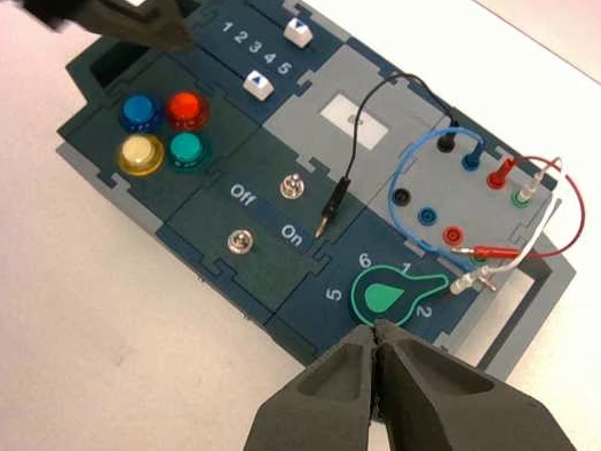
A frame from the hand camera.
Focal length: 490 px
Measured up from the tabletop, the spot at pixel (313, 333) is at 0.09 m.
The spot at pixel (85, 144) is 0.09 m above the tabletop.
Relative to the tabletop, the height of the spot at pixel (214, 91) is 0.09 m.
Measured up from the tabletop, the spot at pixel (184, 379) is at 0.00 m.
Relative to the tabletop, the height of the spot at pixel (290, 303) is 0.09 m.
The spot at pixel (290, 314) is 0.09 m above the tabletop.
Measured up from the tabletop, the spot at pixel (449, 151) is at 0.09 m.
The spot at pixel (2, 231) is 0.00 m above the tabletop.
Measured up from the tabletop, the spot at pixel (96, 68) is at 0.08 m.
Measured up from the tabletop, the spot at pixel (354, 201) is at 0.09 m.
